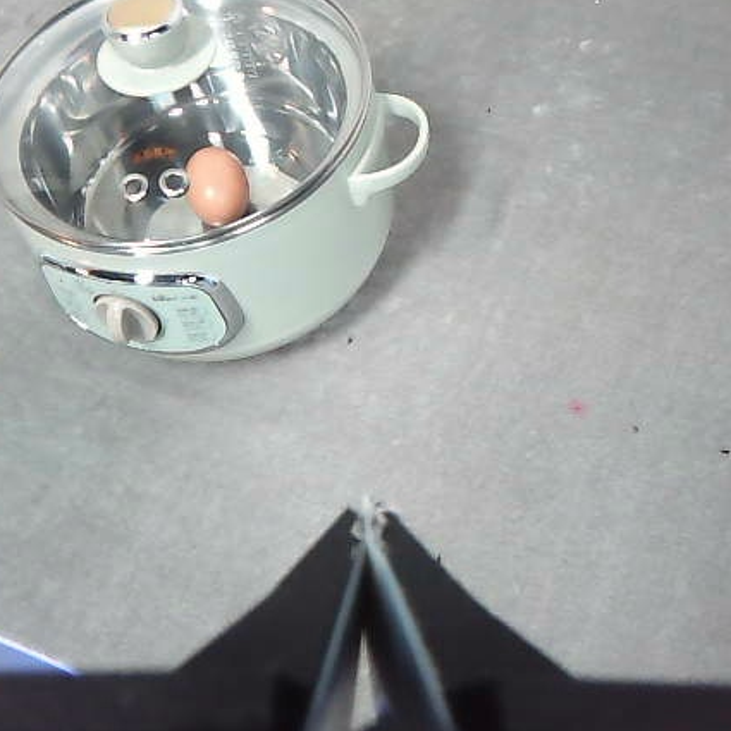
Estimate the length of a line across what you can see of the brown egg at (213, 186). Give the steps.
Real size ≈ 3.8 cm
Edges: (190, 186), (248, 186)
Size in pixels = 248 − 190 = 58 px
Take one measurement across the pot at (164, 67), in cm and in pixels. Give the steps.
Real size ≈ 25.5 cm
Edges: (79, 1), (326, 317)
Size in pixels = √((326 − 79)² + (317 − 1)²) = 401 px
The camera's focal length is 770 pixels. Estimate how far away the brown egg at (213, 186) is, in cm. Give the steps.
Depth = focal length × real size ÷ size in pixels = 770 × 3.8 ÷ 58 = 50.4 cm
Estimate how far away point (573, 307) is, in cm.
52.6
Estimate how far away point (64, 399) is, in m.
0.530
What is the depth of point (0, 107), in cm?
48.6
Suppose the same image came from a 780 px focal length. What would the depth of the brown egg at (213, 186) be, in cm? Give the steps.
Depth = focal length × real size ÷ size in pixels = 780 × 3.8 ÷ 58 = 51.1 cm
